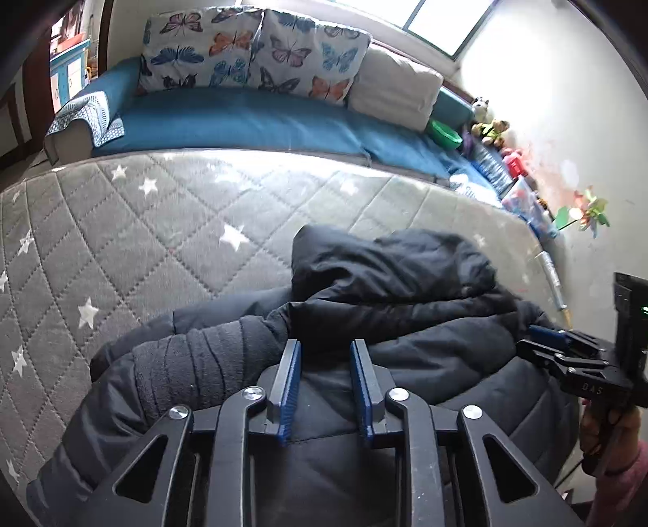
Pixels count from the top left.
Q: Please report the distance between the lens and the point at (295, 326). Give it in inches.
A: Maybe 5.6 in.
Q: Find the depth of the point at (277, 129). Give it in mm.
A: I'd say 848 mm.
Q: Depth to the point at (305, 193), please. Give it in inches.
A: The depth is 10.1 in.
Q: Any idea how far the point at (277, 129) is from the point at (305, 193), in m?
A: 0.791 m
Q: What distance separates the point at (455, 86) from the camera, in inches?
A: Roughly 53.2 in from the viewpoint.
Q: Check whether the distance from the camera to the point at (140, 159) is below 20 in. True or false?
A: True.
